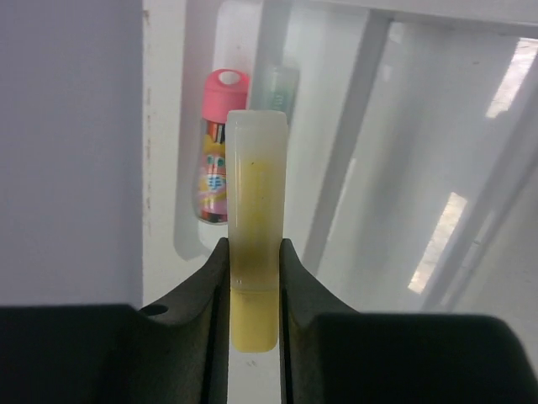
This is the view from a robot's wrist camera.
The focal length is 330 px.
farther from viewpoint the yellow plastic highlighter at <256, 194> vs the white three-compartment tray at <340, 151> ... white three-compartment tray
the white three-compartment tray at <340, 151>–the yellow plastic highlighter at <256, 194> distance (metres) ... 0.12
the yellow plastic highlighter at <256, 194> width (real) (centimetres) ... 2
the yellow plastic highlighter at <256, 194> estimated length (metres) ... 0.11
